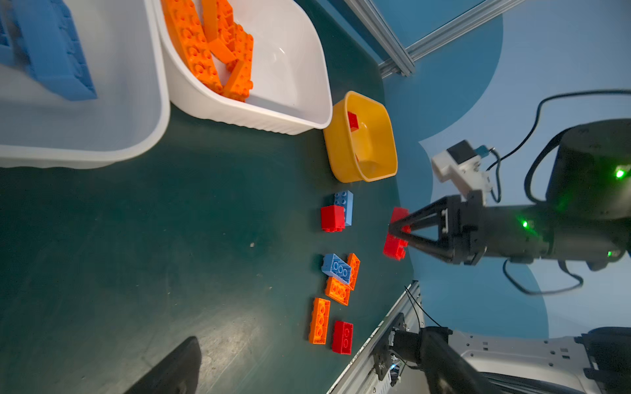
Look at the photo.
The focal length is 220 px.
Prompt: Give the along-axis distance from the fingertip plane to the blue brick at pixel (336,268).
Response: 24.1 cm

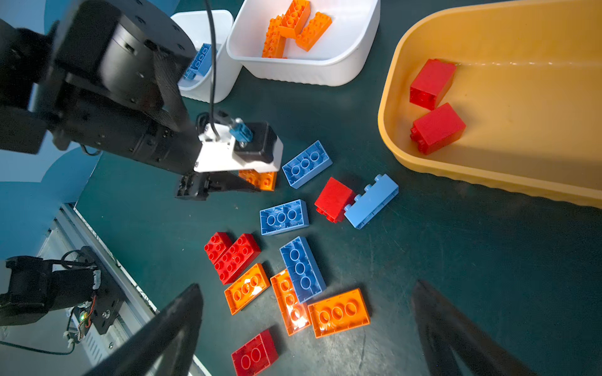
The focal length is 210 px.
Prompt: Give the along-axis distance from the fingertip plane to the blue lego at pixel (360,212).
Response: 13.7 cm

